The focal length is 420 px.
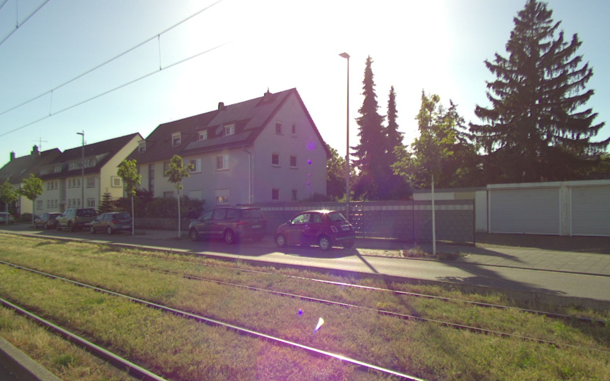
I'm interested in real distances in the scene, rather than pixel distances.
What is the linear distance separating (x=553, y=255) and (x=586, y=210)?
506cm

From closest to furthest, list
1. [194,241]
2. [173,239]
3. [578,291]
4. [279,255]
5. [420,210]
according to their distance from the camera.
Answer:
1. [578,291]
2. [279,255]
3. [420,210]
4. [194,241]
5. [173,239]

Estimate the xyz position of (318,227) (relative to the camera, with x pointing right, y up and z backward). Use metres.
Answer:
(0.49, -1.35, -15.72)

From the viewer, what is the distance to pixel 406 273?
32.9 feet

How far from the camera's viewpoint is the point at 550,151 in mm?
32653

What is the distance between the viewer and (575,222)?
17.4 meters

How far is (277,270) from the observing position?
1064 centimetres

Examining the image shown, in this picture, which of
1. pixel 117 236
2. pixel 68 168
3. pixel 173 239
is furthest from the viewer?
pixel 68 168

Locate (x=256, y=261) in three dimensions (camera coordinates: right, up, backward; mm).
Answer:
(-1490, -2127, -12701)

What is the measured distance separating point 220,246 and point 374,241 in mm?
7125

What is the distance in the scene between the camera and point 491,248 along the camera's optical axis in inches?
618

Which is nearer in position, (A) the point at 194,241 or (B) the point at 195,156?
(A) the point at 194,241

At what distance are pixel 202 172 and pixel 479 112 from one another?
2499 centimetres

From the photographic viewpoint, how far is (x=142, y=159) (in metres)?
45.0

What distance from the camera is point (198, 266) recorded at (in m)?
11.4

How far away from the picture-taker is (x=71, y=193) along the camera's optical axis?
57.2m

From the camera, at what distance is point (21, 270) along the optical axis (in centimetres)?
1118

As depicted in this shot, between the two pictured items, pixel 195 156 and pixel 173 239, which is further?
pixel 195 156

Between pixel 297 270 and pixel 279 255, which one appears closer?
pixel 297 270

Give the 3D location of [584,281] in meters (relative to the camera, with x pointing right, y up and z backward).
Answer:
(6.02, -1.92, -8.96)

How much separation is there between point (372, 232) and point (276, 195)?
1730 cm

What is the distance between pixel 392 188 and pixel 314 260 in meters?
19.9

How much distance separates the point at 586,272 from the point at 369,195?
23.6 m
